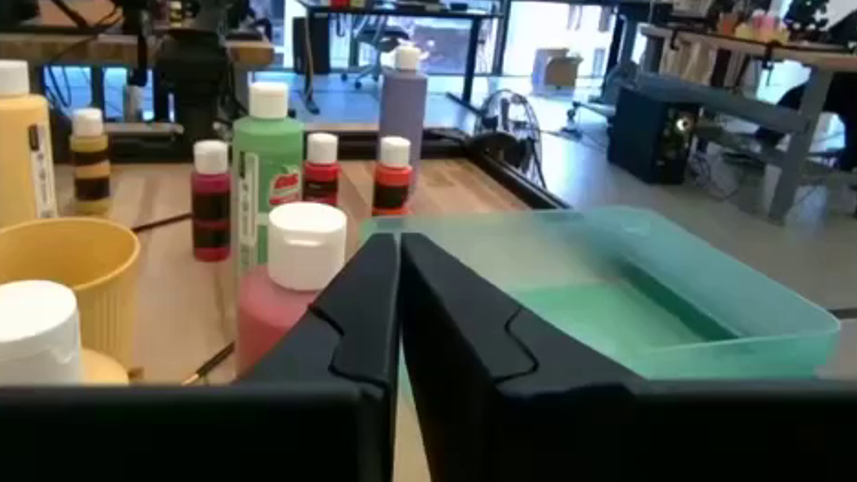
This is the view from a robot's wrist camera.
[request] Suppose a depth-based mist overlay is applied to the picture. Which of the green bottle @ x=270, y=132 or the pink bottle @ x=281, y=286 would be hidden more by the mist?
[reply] the green bottle
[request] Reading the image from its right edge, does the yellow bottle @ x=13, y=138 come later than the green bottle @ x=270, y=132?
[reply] yes
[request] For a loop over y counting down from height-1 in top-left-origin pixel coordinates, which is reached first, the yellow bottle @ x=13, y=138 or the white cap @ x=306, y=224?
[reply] the white cap
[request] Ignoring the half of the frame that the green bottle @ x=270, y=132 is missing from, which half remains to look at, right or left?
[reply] left
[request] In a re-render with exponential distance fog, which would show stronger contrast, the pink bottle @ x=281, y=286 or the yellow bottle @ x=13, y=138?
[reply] the pink bottle
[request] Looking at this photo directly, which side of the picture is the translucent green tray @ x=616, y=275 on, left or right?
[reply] right
